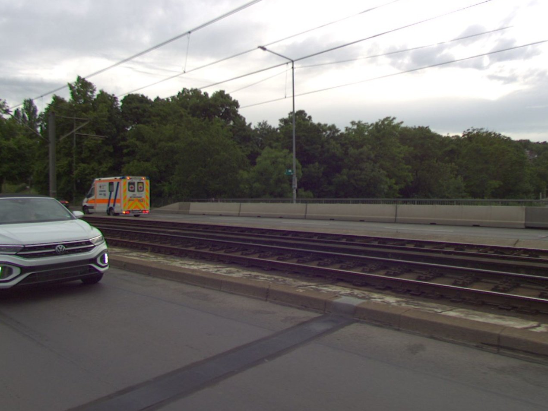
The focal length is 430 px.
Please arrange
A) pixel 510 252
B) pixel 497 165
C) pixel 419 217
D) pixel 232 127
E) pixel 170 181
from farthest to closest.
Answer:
pixel 497 165
pixel 232 127
pixel 170 181
pixel 419 217
pixel 510 252

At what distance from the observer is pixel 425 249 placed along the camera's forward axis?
1041cm

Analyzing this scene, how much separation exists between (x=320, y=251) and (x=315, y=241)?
1901mm

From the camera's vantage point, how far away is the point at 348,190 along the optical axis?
138 ft

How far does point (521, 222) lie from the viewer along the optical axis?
17490 millimetres

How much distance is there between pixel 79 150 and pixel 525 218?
4887 cm

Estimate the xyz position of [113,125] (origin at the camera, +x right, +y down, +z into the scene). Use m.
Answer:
(-21.22, -10.32, 58.25)

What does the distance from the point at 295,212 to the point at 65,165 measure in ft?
119

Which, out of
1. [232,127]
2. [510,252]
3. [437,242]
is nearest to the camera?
[510,252]

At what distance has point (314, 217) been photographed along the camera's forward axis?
2530 cm

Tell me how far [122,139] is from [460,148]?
57.8 meters

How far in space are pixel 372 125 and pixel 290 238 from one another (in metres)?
37.5

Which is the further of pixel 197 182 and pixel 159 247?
pixel 197 182

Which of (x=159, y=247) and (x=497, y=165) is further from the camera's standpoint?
(x=497, y=165)

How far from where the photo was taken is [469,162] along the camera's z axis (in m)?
73.4

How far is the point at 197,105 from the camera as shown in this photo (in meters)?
59.5

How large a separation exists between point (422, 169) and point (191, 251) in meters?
51.9

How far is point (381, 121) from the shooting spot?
1992 inches

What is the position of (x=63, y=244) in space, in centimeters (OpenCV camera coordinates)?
(-370, 66, 784)

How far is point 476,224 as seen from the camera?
61.4ft

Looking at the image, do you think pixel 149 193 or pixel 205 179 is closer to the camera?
pixel 149 193

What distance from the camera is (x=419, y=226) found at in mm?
20088

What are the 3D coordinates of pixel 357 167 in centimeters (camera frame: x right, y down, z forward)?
(854, -374, 4357)
